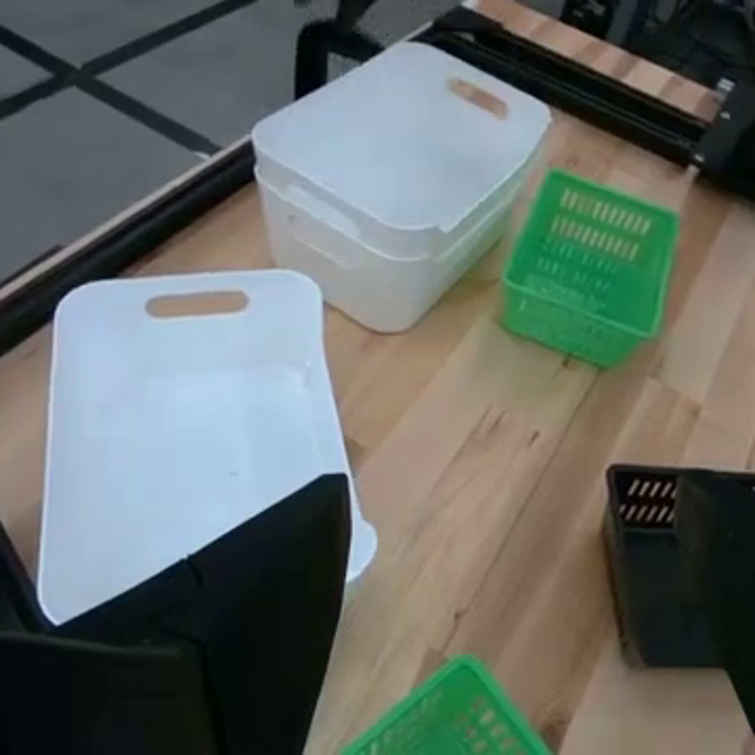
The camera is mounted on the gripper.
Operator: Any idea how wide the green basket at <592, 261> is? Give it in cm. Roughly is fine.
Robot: approximately 12 centimetres
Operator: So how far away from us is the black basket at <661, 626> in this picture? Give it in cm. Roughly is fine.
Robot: approximately 40 centimetres
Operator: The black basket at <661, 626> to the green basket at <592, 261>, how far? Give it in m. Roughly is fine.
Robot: approximately 0.31 metres
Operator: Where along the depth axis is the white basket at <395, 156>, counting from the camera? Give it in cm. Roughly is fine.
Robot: approximately 44 centimetres
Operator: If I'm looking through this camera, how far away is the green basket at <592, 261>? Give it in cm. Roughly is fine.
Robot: approximately 58 centimetres
